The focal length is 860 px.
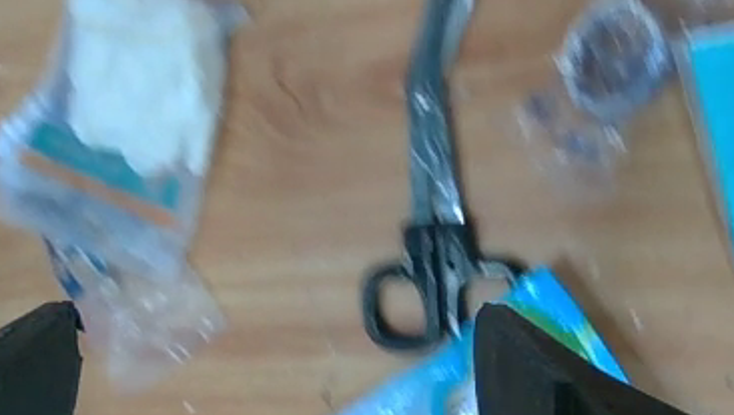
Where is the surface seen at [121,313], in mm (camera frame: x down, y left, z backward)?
(45, 103, -355)

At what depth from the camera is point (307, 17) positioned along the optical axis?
33.0 centimetres

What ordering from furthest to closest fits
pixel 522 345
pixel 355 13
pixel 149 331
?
pixel 149 331 → pixel 355 13 → pixel 522 345

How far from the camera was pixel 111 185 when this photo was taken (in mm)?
358

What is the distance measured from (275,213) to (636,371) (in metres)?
0.144

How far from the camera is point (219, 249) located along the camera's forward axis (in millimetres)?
350

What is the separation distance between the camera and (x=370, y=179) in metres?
0.323

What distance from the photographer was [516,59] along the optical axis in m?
0.301

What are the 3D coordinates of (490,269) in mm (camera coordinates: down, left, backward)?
(22, -42, -303)

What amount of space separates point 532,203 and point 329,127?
82 mm

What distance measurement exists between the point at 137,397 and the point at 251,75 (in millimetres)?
148

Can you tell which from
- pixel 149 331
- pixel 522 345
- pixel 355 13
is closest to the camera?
pixel 522 345

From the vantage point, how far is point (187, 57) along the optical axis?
33.5cm

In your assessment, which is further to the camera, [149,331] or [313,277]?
[149,331]

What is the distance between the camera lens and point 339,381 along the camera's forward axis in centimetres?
33.1

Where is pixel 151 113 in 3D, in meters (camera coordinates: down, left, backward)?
(-0.038, 0.088, -0.347)

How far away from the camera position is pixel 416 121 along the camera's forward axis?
0.312 m

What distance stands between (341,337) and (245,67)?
113 mm

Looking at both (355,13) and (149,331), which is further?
(149,331)

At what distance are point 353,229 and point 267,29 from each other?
0.283 feet

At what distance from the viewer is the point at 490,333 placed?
0.138 meters

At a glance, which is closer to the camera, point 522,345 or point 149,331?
point 522,345
